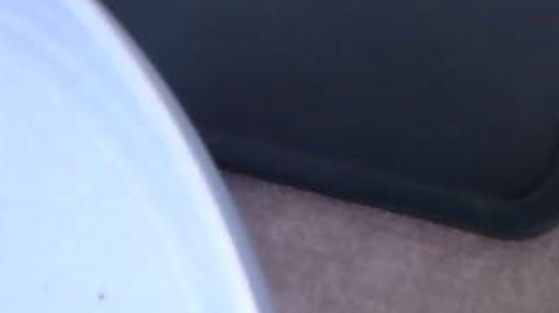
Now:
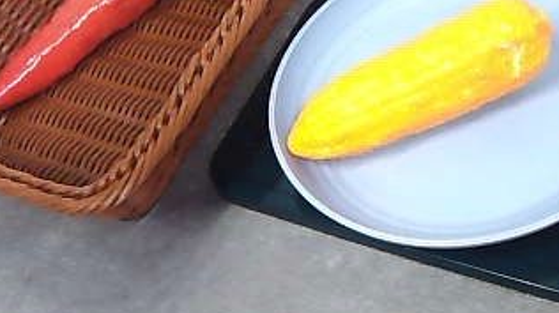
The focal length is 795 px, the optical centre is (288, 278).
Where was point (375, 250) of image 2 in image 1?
hidden
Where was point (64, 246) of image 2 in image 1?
out of view
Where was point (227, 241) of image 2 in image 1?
hidden
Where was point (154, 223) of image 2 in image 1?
out of view
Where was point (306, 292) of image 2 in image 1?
hidden
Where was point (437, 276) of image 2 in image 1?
[250, 187]
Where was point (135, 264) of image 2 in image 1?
out of view
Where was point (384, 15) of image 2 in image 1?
out of view
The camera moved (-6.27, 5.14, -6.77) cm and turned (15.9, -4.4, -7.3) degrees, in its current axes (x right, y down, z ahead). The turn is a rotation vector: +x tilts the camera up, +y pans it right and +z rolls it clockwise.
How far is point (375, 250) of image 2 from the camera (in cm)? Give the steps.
Same point in image 1: hidden, so can't triangulate
Depth by eye ~ 39.4 cm
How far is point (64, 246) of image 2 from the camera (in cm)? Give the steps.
Same point in image 1: out of view, so can't triangulate
Depth by eye ~ 44.8 cm
